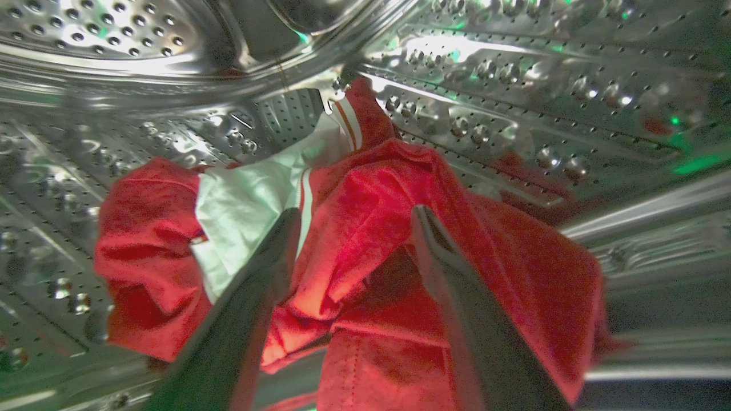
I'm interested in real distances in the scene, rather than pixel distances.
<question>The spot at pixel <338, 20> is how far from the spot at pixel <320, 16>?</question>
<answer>1.9 centimeters</answer>
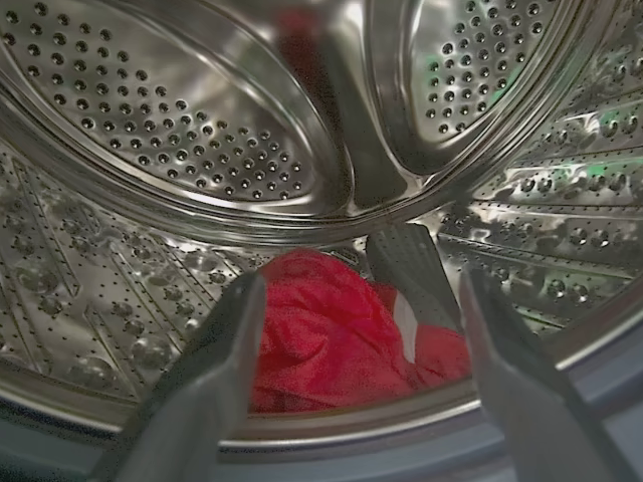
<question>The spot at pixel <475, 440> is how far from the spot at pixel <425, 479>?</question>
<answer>3.0 centimeters</answer>
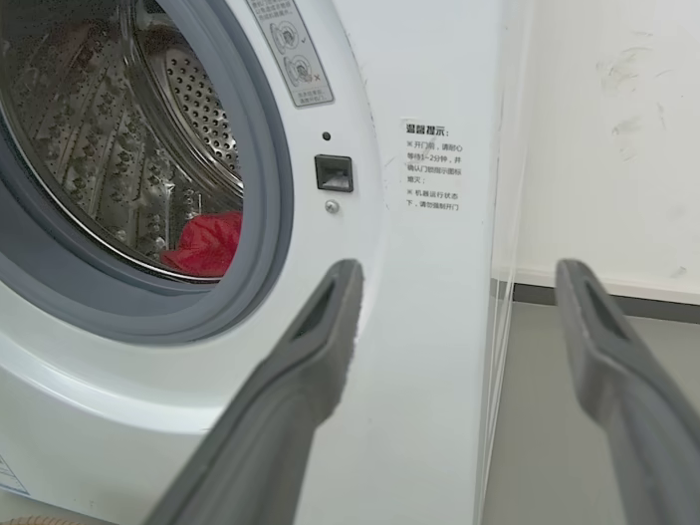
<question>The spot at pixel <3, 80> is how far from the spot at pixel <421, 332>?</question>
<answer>44.8 centimeters</answer>
